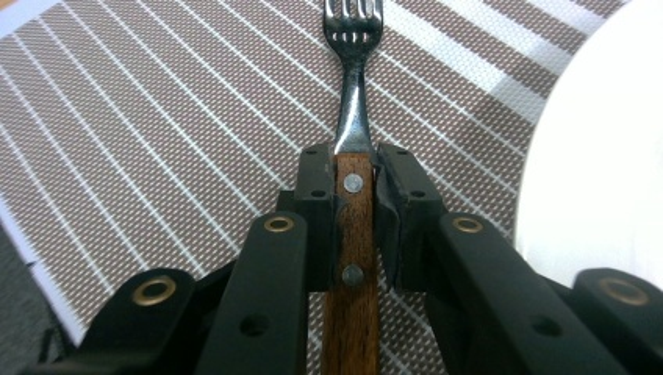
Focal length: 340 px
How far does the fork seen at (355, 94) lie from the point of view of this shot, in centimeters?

Maybe 12.0 centimeters.

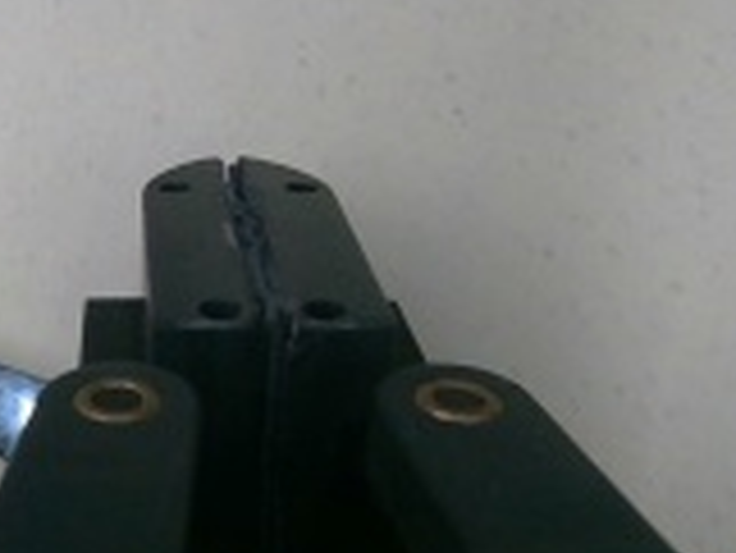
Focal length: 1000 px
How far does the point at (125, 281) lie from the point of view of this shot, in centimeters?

Maybe 10.4 centimeters.

